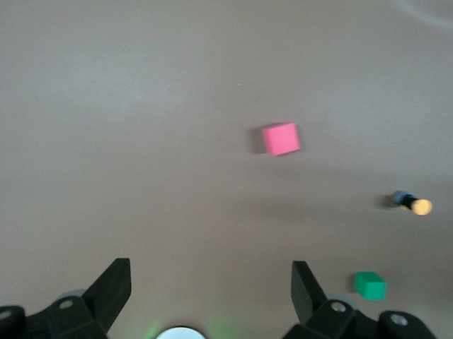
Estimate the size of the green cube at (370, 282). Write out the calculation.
Real span ≈ 6.9 cm
Opposite edges: (370, 272), (370, 299)
Span in pixels = 299 - 272 = 27 px
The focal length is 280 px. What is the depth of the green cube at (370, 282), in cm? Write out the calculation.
Depth = focal length · real span / span in pixels = 280 · 6.9 / 27 = 71.6 cm
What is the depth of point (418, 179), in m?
0.69
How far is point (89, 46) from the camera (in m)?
0.59
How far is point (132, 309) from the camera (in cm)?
71.0
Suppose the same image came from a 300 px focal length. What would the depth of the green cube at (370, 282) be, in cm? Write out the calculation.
Depth = focal length · real span / span in pixels = 300 · 6.9 / 27 = 76.7 cm
